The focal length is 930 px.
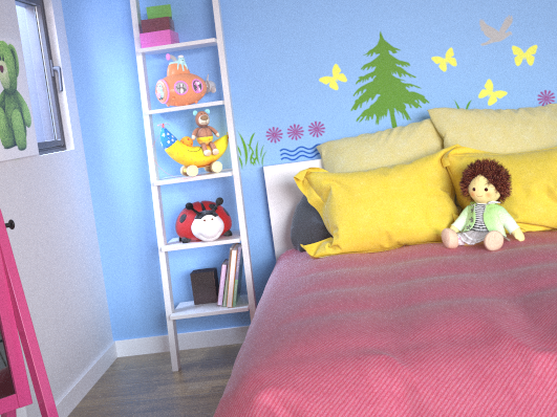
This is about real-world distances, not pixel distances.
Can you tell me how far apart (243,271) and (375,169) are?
3.12 ft

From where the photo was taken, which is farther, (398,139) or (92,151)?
(92,151)

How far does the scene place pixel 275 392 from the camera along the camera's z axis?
219 cm

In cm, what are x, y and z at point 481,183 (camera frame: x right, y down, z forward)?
(74, -9, 337)

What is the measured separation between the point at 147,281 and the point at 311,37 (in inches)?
53.4

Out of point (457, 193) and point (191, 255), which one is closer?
point (457, 193)

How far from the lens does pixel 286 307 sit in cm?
288

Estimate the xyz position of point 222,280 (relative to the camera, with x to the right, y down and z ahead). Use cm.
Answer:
(-24, 31, 400)

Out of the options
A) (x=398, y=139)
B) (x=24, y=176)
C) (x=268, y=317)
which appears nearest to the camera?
(x=268, y=317)

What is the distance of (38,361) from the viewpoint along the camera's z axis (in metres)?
2.52

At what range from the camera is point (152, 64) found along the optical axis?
4.22m

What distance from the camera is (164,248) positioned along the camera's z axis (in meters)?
3.96

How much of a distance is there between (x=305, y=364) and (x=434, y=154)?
61.7 inches

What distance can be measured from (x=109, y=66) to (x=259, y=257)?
111 cm

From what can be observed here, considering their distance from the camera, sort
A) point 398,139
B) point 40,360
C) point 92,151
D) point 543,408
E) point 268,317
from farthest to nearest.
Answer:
1. point 92,151
2. point 398,139
3. point 268,317
4. point 40,360
5. point 543,408

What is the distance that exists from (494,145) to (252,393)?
1960 millimetres

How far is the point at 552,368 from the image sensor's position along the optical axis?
2.15 m

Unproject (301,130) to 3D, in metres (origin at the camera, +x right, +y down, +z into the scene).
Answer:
(0.10, -0.35, 4.21)

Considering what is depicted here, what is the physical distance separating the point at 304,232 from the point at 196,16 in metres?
1.13

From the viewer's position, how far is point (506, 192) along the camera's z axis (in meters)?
3.38

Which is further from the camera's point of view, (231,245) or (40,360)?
(231,245)

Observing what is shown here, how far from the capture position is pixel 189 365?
407 cm

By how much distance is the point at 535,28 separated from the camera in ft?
13.4
